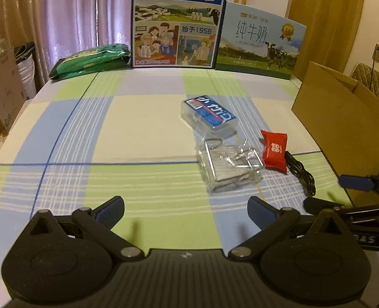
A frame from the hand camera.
Q1. Could you estimate how far the dark blue carton at <178, 27> is from the camera, in m? Digits only.
A1. 0.382

Q2. Could you estimate how far the checked tablecloth at <142, 122> is from the camera, in m? Digits only.
A2. 0.295

Q3. Could you estimate how far the point at <290, 145> is from the camera, in m? Digits only.
A3. 0.299

Q4. Could you estimate how far the point at <280, 238> is from the camera, in m? Digits only.
A4. 0.071

Q5. Could you estimate how far the light blue carton at <259, 43> is from the camera, in m? Digits only.
A5. 0.432

